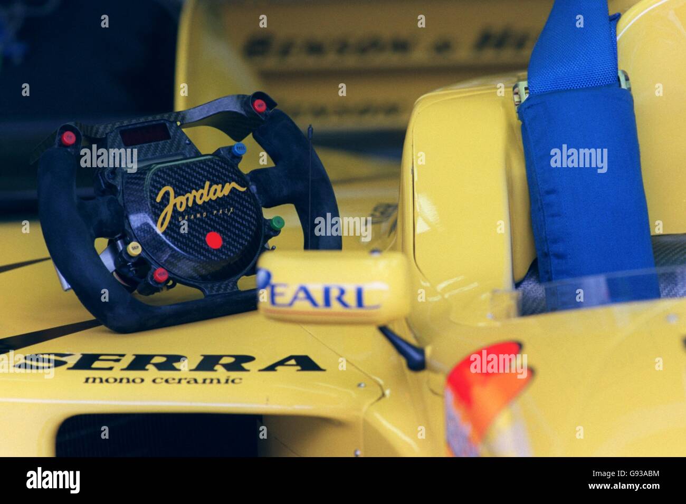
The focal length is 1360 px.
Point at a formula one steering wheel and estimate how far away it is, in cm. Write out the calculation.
Pixel: (174, 209)
Edge pixels: (47, 244), (322, 168)
Size in the image = √((322 - 47)² + (244 - 168)²) = 285 px
Physical size ≈ 28.5 cm
Distance from the camera = focal length · physical size / size in the image = 1360 · 28.5 / 285 = 136.0 cm
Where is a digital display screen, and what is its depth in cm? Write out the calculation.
Pixel: (144, 134)
Edge pixels: (121, 138), (168, 131)
Size in the image = √((168 - 121)² + (138 - 131)²) = 48 px
Physical size ≈ 4.8 cm
Distance from the camera = focal length · physical size / size in the image = 1360 · 4.8 / 48 = 136.0 cm
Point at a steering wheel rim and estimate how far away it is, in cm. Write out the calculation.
Pixel: (114, 214)
Edge pixels: (50, 255), (324, 173)
Size in the image = √((324 - 50)² + (255 - 173)²) = 286 px
Physical size ≈ 27.8 cm
Distance from the camera = focal length · physical size / size in the image = 1360 · 27.8 / 286 = 132.2 cm
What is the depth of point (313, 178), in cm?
143.8
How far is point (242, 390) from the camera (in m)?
1.193
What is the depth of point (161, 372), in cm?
122.9
